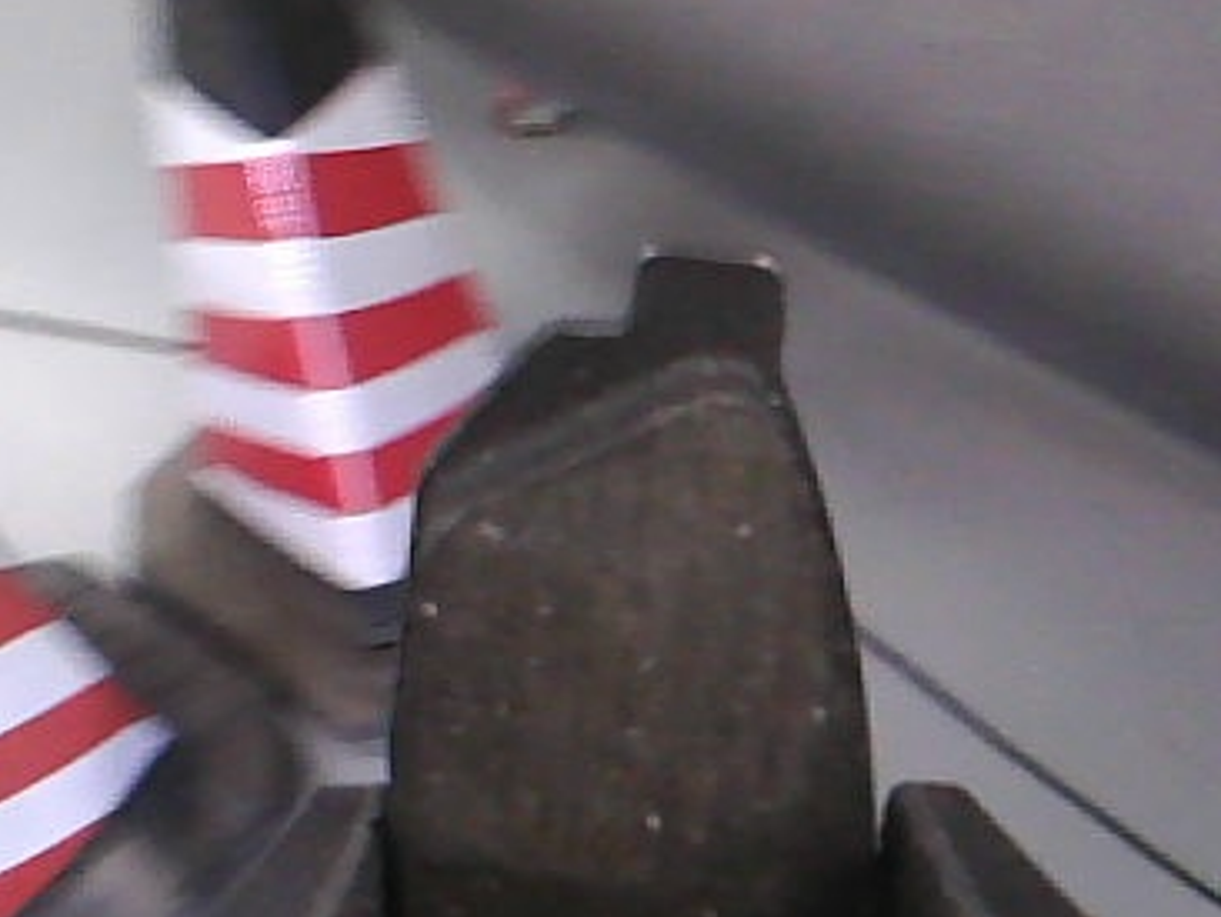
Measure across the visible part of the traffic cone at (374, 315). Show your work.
Physical size ≈ 21.8 cm
Endpoints: (190, 314), (490, 317)
Size in the image = √((490 − 190)² + (317 − 314)²) = 300 px
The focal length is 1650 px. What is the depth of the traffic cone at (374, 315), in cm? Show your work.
Distance = focal length × physical size ÷ size in the image = 1650 × 21.8 ÷ 300 = 119.9 cm
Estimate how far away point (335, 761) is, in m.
1.34
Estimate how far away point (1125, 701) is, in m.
1.42
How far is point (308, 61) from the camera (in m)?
0.94
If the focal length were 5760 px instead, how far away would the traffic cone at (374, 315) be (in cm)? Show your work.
Distance = focal length × physical size ÷ size in the image = 5760 × 21.8 ÷ 300 = 418.6 cm
